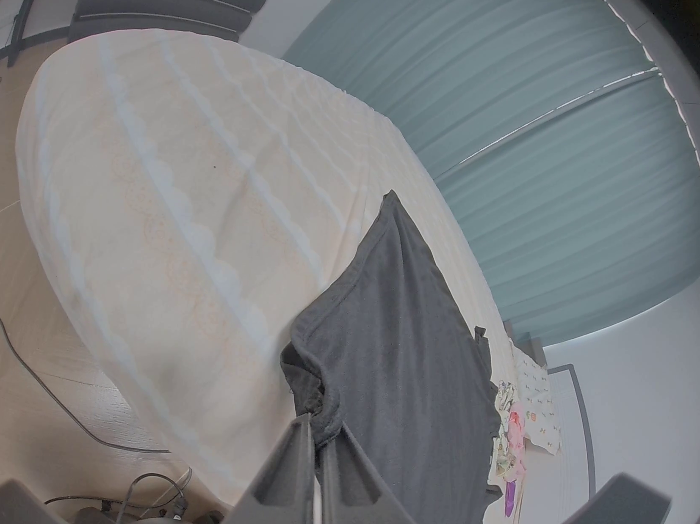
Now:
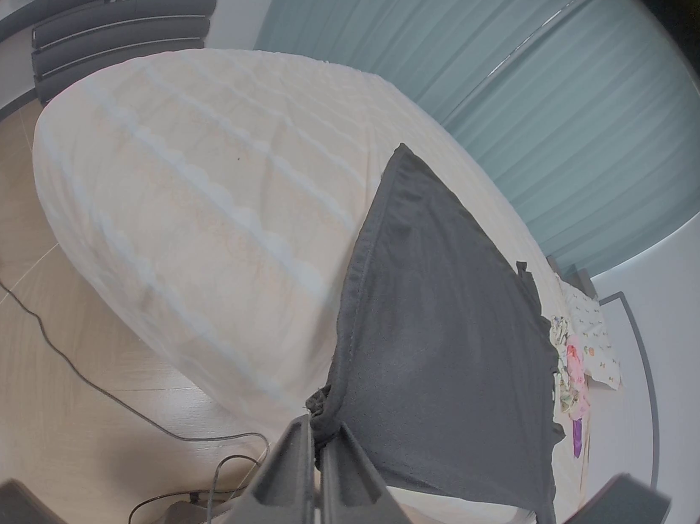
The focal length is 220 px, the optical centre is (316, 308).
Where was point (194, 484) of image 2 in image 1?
[108, 492]
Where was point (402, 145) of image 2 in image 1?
[392, 193]
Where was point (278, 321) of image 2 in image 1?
[206, 369]
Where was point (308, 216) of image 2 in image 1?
[272, 250]
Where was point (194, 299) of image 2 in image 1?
[117, 322]
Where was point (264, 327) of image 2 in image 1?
[189, 374]
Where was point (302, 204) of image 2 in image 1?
[268, 236]
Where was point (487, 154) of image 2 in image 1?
[468, 217]
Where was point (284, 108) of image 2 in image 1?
[284, 125]
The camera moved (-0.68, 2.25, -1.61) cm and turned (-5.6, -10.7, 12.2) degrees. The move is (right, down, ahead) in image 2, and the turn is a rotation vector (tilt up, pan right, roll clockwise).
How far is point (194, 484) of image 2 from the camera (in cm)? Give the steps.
Match in image 1: (108, 492)
Lens distortion: too large to triangulate
Depth ~ 37.0 cm
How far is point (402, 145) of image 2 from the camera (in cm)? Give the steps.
Match in image 1: (392, 193)
Lens distortion: too large to triangulate
Depth ~ 31.4 cm
